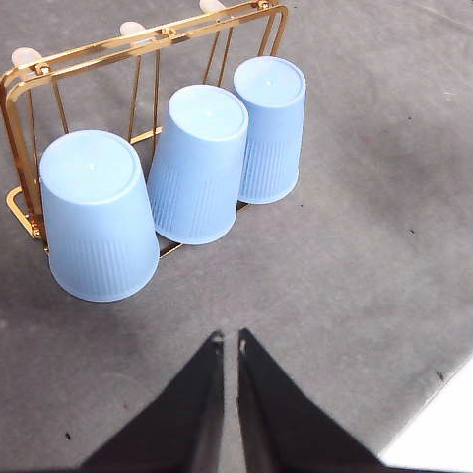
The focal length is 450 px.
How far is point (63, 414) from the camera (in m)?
0.329
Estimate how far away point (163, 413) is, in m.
0.081
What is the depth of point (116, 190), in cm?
26.1
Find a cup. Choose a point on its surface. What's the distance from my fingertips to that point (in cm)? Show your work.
Where the fingertips would meet: pixel (234, 344), depth: about 12.3 cm
Cup: pixel (103, 250), depth: about 28.8 cm
Ahead = object depth - fingertip depth = 28.8 - 12.3 = 16.5 cm
Right of the fingertips: about -8.3 cm
Down from the fingertips: about -2.1 cm
Straight-line distance = sqrt(ahead^2 + right^2 + down^2) = sqrt(16.5^2 + (-8.3)^2 + (-2.1)^2) = 18.6 cm
